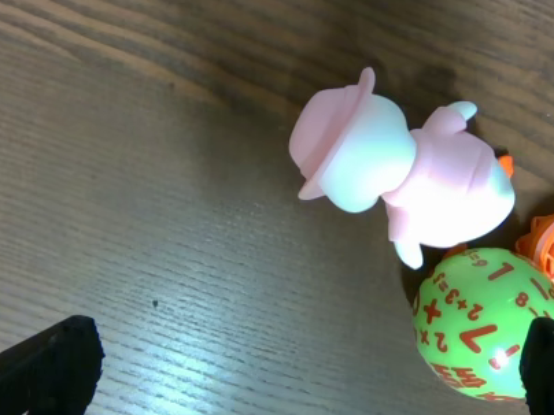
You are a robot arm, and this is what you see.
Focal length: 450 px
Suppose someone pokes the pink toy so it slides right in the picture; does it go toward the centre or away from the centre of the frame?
Away from the centre.
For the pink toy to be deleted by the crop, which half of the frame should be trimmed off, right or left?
Right.
